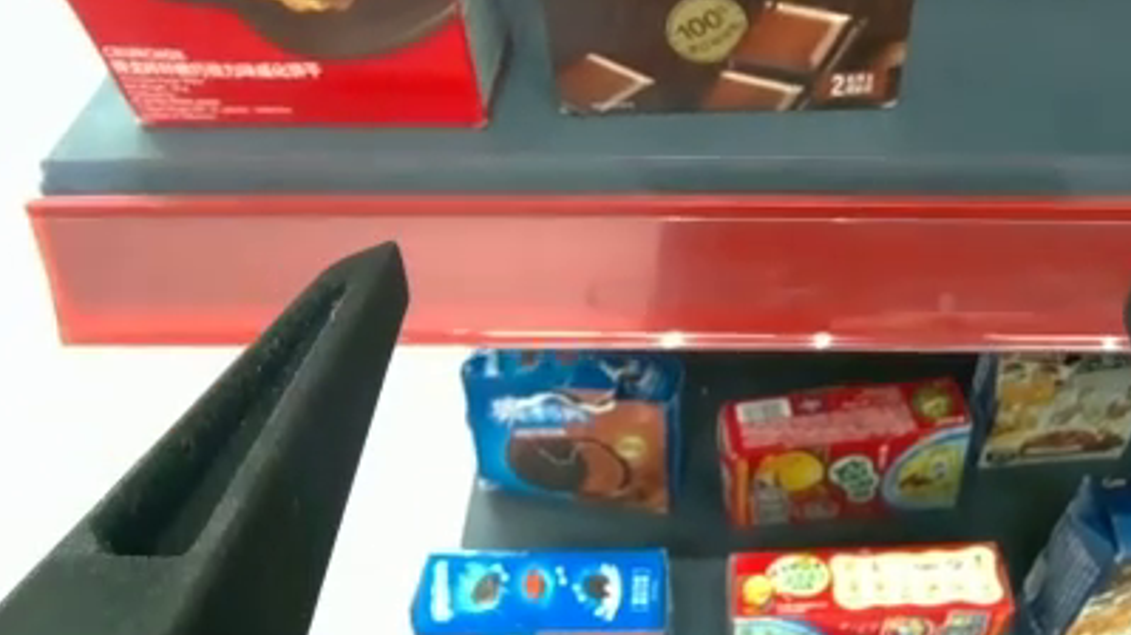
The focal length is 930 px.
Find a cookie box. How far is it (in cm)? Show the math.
Location: (537, 622)
Edges: (415, 626), (667, 620)
Size in the image = √((667 - 415)² + (626 - 620)²) = 252 px
True size ≈ 12.5 cm
Distance = focal length · true size / size in the image = 930 · 12.5 / 252 = 46.1 cm
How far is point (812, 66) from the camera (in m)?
0.229
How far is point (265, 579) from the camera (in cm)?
8.6
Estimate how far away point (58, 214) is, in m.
0.223
